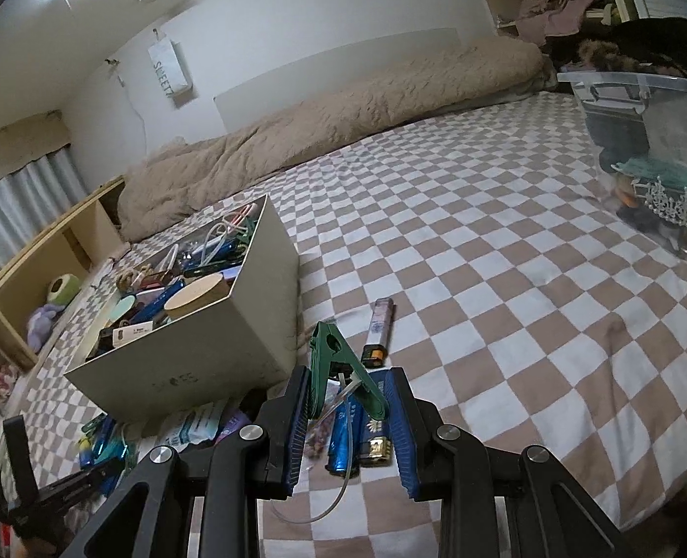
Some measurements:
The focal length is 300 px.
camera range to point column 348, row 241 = 460 mm
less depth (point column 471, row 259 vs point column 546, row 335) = Point column 546, row 335
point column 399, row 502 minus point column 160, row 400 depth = -133 mm
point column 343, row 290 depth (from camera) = 360 mm
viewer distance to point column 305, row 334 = 326 mm
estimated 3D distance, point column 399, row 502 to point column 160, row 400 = 277 mm
